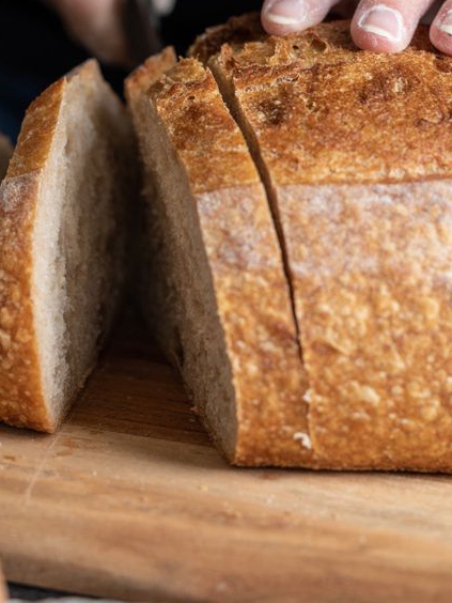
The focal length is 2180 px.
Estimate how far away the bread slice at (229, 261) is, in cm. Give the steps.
Opposite edges: (172, 51), (248, 465)
Physical size ≈ 10.7 cm
Apparent size = √((248 - 172)² + (465 - 51)²) = 421 px
Distance from the camera = focal length × physical size / apparent size = 2180 × 10.7 / 421 = 55.4 cm
